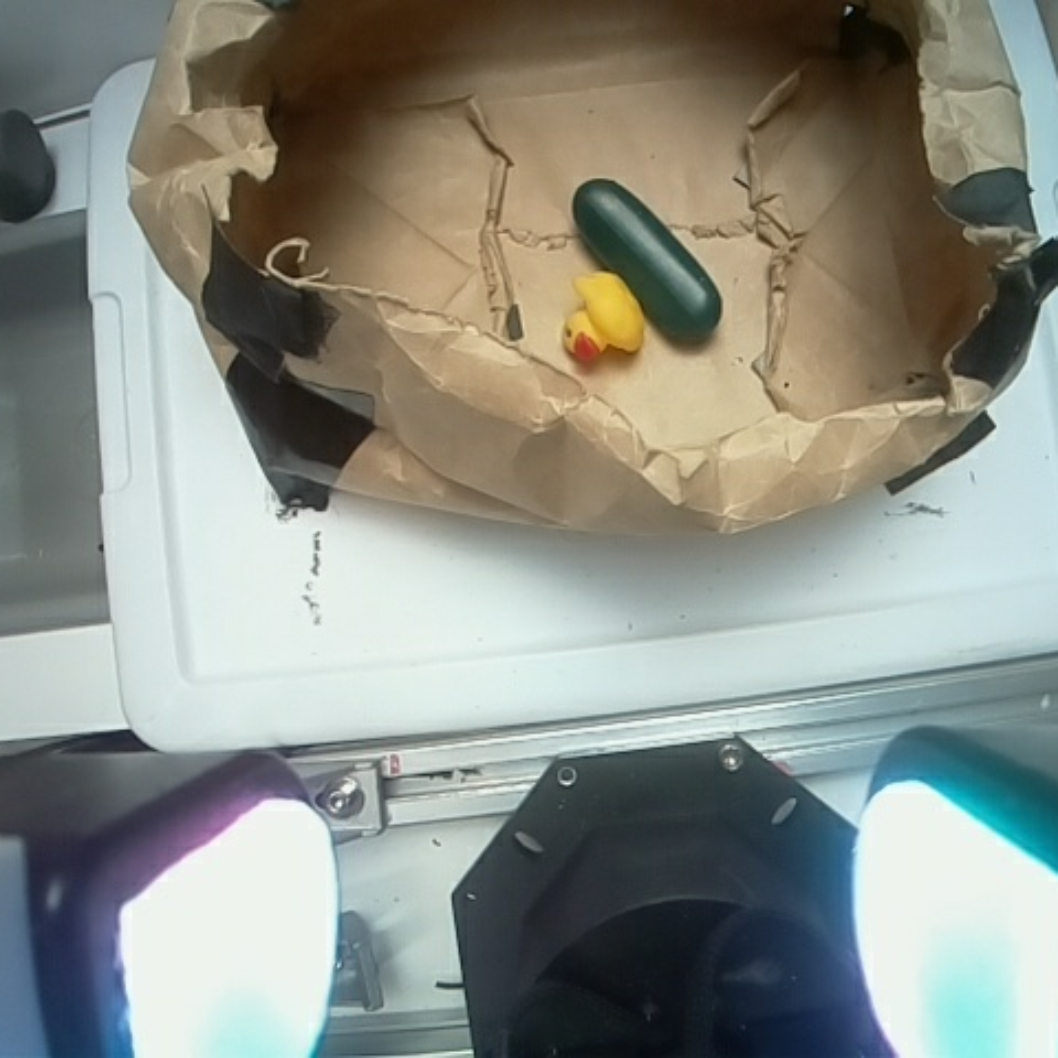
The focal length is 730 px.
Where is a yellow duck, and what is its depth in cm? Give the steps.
Pixel: (611, 318)
Endpoints: (592, 273), (607, 347)
Size in the image = sqrt((607 - 592)^2 + (347 - 273)^2) = 76 px
Real size: about 2.8 cm
Depth = focal length * real size / size in the image = 730 * 2.8 / 76 = 26.9 cm
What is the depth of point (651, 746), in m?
0.28
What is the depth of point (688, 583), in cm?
28.1
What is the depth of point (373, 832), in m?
0.28
